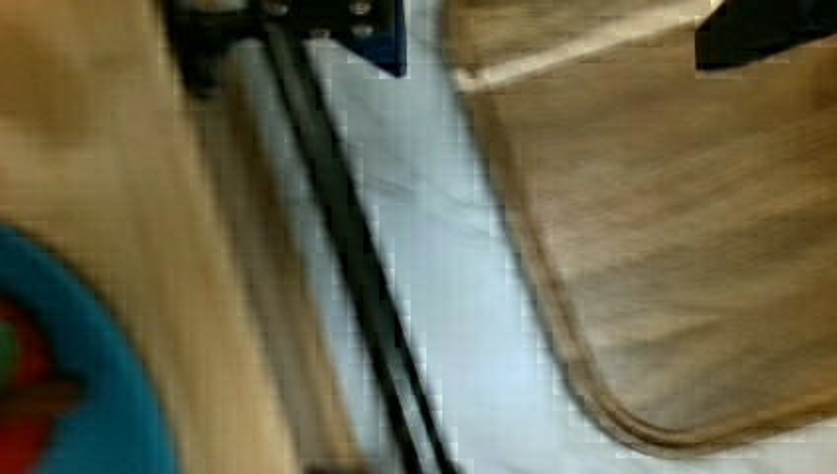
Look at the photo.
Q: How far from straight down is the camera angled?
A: 11°
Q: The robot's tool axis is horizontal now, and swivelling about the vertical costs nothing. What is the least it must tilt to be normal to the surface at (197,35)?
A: 79°
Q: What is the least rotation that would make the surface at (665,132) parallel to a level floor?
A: 1°
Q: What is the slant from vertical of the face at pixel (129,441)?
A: 67°
